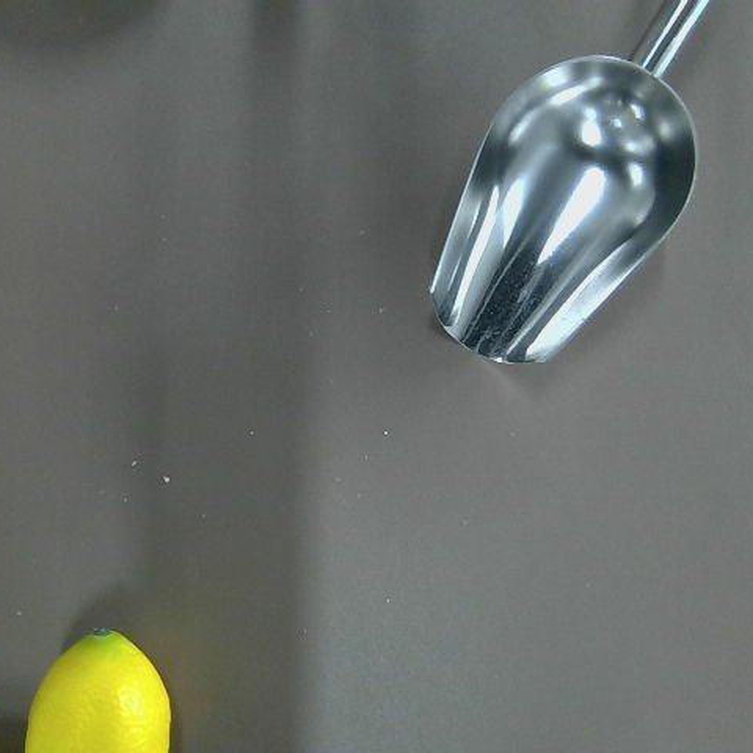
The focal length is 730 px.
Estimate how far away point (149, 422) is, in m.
0.387
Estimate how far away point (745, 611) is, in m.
0.372
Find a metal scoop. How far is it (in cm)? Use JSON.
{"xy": [579, 187], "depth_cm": 35.1}
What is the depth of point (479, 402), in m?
0.379
